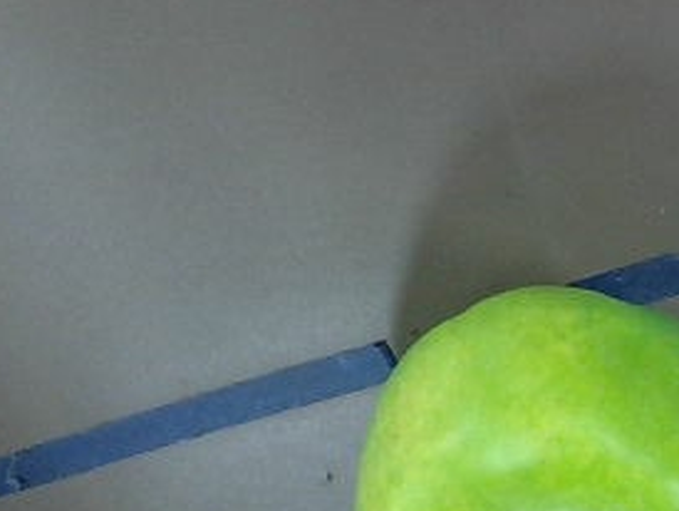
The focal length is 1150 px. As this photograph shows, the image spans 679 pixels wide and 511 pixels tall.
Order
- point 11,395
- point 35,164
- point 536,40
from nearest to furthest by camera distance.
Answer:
point 536,40, point 35,164, point 11,395

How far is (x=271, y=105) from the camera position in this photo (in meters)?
0.228

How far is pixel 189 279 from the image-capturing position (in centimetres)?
24.6

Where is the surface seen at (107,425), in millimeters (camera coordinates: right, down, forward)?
(-51, 37, 262)

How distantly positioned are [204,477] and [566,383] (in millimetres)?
108

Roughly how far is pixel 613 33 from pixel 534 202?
0.037 meters

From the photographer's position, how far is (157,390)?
258mm

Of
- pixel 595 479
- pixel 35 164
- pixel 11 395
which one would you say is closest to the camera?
pixel 595 479

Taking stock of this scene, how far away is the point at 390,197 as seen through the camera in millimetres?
233

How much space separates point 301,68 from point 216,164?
2.7 cm

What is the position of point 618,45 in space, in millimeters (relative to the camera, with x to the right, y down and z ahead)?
(53, -40, 216)

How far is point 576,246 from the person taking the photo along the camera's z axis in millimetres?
234

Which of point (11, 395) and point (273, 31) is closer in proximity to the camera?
point (273, 31)

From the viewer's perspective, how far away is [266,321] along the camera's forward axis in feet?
0.813

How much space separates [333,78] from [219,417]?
0.269 ft

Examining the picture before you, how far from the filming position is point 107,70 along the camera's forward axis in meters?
0.229

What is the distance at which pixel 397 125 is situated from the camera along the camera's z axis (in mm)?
227

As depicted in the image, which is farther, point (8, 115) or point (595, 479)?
point (8, 115)

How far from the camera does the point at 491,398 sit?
18.8 centimetres

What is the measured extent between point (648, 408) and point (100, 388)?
0.414 ft

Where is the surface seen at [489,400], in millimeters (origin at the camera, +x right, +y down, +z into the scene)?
(25, 24, 188)

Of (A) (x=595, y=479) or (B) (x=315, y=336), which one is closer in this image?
(A) (x=595, y=479)

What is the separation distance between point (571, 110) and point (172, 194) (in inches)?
3.23
